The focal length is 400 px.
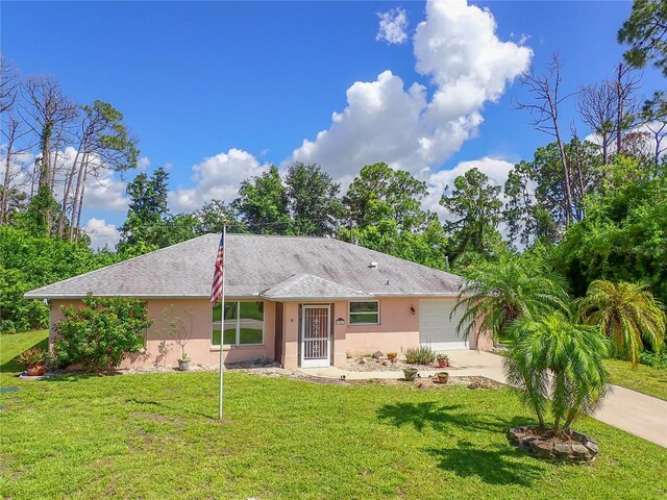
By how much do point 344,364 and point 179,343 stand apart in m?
6.33

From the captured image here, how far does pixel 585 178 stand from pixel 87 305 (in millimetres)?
40920

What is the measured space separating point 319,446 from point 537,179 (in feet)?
136

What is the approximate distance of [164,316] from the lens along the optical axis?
1501cm

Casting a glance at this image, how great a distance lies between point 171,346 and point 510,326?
39.1ft

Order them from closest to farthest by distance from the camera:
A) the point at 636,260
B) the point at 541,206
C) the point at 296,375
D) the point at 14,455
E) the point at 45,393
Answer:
the point at 14,455 → the point at 45,393 → the point at 296,375 → the point at 636,260 → the point at 541,206

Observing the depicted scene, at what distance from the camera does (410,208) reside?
41.8 metres

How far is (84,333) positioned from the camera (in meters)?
12.9

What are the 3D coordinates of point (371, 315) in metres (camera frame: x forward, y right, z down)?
(18.73, 1.76, 3.02)

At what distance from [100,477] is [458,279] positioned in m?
18.1

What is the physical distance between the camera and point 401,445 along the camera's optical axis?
827 centimetres

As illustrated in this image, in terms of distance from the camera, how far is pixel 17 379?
41.7 ft

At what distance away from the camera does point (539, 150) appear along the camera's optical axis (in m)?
39.6

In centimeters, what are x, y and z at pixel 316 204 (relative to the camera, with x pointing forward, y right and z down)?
(4506, -191, -505)

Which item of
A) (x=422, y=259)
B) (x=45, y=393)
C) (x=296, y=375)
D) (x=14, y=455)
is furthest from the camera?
(x=422, y=259)

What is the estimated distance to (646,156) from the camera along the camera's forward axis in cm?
3359

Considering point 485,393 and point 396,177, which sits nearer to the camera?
point 485,393

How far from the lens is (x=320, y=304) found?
15.9m

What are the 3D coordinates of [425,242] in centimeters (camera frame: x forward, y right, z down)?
(3762, 857, -73)

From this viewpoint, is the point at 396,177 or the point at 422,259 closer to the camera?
the point at 422,259

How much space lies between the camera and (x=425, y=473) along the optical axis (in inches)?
280

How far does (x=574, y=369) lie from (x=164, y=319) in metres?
13.2

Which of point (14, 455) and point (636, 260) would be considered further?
point (636, 260)
